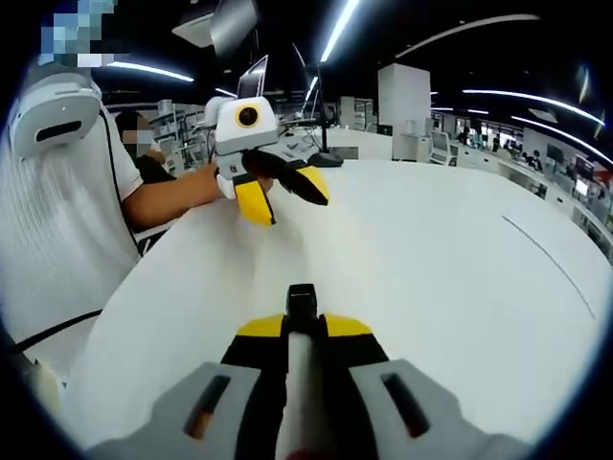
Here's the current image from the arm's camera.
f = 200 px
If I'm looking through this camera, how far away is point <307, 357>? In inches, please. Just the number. 4.2
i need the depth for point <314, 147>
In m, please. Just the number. 1.944
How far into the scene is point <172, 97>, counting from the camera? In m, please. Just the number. 3.947
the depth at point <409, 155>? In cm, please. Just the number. 404.1
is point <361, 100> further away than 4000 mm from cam Yes.
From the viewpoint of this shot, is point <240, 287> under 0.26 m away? Yes.
